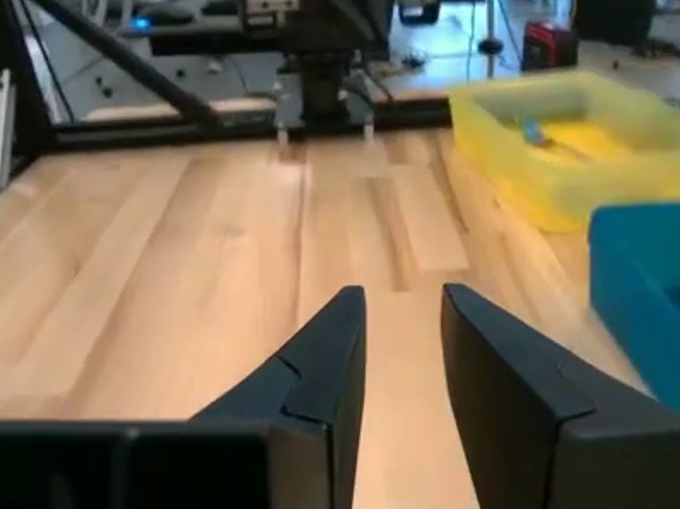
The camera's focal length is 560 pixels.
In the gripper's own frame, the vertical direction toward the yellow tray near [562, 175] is down.
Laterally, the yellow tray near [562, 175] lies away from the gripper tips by 6 inches right.
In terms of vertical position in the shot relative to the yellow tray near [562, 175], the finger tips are further down.
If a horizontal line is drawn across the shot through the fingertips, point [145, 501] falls below it.
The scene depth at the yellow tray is 17 inches.
